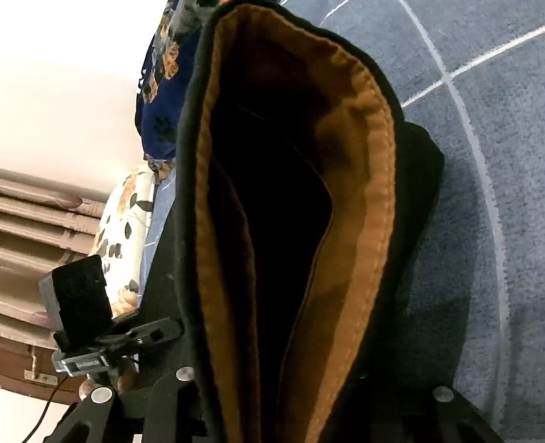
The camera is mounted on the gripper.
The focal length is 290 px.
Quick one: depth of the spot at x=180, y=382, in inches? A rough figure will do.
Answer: 3 in
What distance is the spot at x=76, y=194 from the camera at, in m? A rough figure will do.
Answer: 1.13 m
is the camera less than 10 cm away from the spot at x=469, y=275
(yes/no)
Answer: Yes
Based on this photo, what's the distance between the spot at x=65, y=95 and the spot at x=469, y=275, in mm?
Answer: 962 mm
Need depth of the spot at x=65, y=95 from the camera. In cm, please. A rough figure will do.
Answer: 63 cm
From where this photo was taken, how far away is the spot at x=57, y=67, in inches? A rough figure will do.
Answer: 21 in
